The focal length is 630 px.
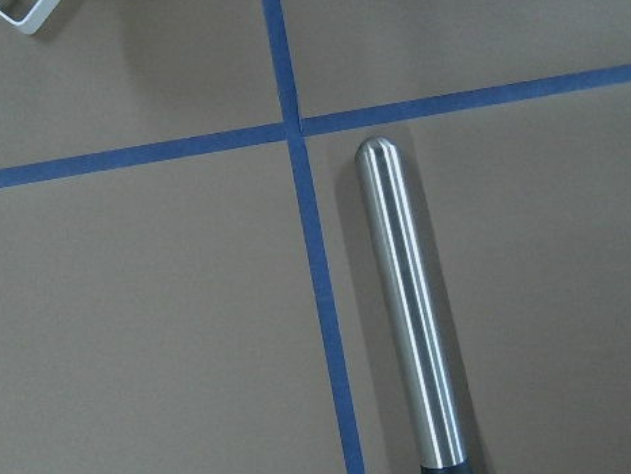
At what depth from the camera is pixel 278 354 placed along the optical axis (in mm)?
337

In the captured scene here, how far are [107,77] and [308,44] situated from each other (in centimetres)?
10.9

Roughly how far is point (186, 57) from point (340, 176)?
0.342ft

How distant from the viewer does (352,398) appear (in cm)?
33.9

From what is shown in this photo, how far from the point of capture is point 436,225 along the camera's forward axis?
1.136 ft

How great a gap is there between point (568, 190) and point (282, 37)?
178mm

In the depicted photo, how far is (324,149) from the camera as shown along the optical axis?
0.344 meters

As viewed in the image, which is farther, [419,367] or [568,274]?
[568,274]

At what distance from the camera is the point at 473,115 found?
35.0 centimetres

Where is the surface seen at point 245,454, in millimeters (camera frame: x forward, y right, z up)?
(334, -38, -117)

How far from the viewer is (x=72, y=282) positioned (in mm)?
332

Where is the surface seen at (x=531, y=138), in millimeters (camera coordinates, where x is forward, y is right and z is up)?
(352, 119, 54)

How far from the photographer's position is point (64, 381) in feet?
1.081

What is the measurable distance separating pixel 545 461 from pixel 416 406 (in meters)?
0.084

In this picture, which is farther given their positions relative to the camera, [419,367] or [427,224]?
[427,224]

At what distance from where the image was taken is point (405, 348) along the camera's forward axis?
326 mm

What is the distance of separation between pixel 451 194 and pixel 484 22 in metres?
0.097

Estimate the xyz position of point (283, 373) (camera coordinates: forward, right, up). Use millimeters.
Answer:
(337, -17, -74)

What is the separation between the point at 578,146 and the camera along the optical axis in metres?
0.353

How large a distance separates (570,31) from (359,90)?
0.403 ft
